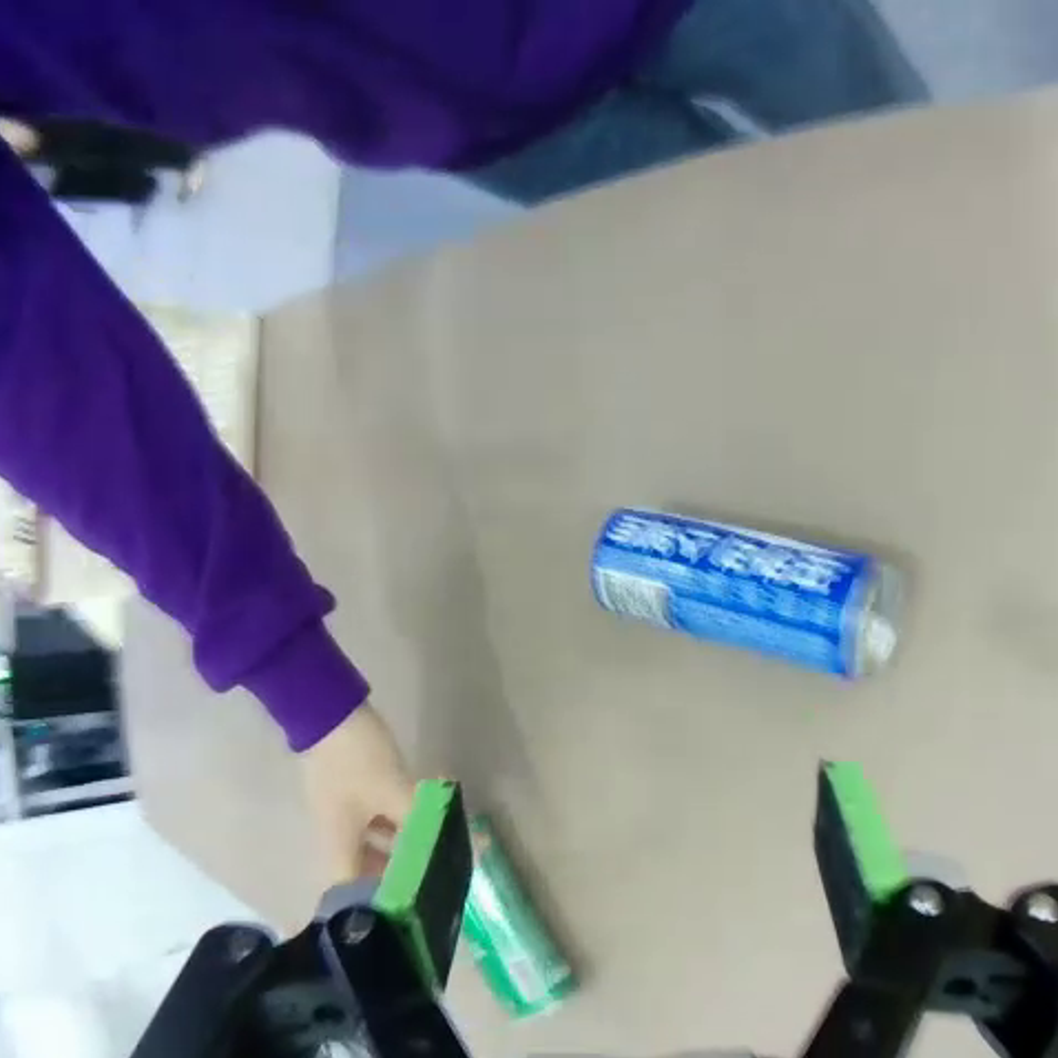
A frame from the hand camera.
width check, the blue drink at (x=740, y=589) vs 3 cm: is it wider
yes
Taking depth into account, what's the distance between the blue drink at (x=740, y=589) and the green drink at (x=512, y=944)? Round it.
Somewhere around 25 cm.
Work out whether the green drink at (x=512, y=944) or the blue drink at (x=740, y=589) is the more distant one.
The green drink lies farther out.
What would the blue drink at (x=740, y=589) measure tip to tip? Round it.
My estimate is 14 cm.
